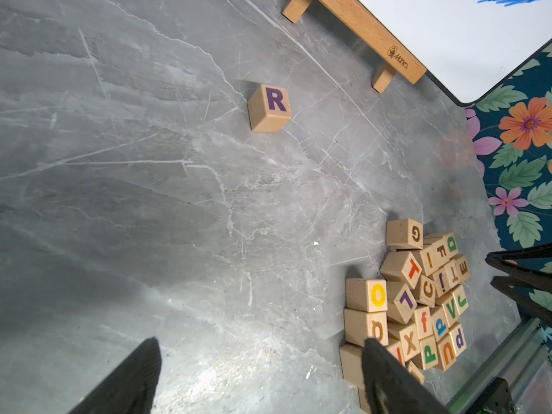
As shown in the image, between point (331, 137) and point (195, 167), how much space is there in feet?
0.557

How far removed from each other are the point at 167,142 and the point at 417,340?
1.029 feet

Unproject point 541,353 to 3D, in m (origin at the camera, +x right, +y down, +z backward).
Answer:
(0.506, 0.262, -0.487)

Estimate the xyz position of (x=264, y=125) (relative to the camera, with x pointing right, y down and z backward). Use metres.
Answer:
(-0.012, -0.072, -0.235)

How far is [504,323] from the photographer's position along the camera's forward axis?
0.448 meters

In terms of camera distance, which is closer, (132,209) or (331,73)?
(132,209)

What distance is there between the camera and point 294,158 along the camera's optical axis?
0.264 m

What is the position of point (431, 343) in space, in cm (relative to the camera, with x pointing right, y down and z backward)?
(17.6, 14.6, -28.4)

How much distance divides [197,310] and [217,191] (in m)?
0.092

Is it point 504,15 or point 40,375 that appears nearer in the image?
point 40,375

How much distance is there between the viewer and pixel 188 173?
20.2cm

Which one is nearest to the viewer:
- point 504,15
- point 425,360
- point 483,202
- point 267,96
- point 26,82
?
point 26,82

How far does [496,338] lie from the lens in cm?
42.4

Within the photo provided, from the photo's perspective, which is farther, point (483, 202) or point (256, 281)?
point (483, 202)

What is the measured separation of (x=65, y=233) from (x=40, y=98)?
8.8 centimetres

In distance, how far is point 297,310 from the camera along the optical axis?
23.3 cm

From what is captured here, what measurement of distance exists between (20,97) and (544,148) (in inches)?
29.67

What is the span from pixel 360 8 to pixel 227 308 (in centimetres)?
32.3

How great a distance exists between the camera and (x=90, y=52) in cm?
18.0

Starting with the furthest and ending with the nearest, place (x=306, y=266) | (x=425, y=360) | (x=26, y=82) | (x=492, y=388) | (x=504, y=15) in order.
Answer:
(x=492, y=388)
(x=504, y=15)
(x=425, y=360)
(x=306, y=266)
(x=26, y=82)

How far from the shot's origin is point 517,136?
51.7cm

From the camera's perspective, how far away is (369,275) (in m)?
0.292

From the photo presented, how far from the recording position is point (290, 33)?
296 millimetres
